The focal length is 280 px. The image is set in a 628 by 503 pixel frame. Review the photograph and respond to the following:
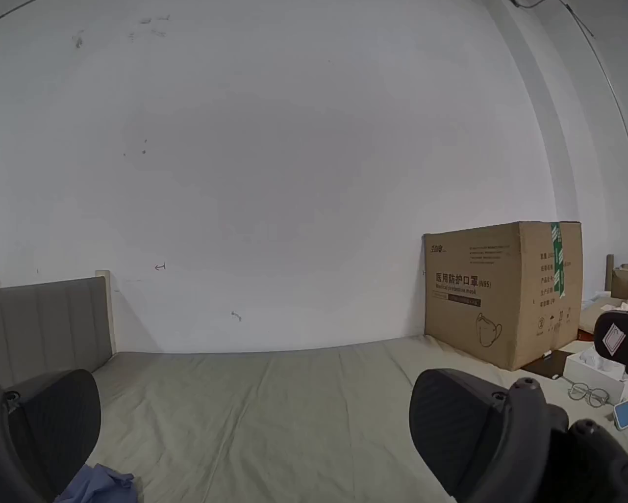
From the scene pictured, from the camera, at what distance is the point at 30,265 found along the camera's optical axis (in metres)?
0.904

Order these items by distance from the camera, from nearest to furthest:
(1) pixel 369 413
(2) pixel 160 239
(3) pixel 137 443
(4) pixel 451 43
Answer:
(3) pixel 137 443
(1) pixel 369 413
(2) pixel 160 239
(4) pixel 451 43

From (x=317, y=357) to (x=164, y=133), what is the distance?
122.1 centimetres

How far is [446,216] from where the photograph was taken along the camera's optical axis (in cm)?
140.6

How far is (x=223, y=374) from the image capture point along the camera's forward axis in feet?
2.929

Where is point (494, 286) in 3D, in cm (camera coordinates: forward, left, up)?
(90.6, -67.4, -13.1)

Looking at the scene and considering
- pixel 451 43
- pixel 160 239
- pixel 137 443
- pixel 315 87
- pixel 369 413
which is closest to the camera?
pixel 137 443

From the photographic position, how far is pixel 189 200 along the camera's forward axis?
44.21 inches

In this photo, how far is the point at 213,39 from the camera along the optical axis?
1157mm

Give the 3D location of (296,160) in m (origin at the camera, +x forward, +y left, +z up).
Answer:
(1.234, 0.072, 0.417)

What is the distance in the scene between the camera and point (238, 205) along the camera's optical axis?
117.1cm

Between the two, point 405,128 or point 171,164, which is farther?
point 405,128

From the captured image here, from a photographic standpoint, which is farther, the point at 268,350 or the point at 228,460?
the point at 268,350

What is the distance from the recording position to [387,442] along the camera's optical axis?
0.518 meters

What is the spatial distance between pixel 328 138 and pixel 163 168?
2.589ft

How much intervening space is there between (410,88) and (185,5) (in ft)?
4.729

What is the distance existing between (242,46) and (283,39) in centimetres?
23.1

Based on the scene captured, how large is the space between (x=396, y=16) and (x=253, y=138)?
1393mm

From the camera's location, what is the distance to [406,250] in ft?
4.426

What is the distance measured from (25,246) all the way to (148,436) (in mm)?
1276

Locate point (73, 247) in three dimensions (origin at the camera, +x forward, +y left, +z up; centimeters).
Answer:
(98.1, 112.6, 0.9)

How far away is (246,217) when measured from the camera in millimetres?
1178

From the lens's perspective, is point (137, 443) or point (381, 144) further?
point (381, 144)
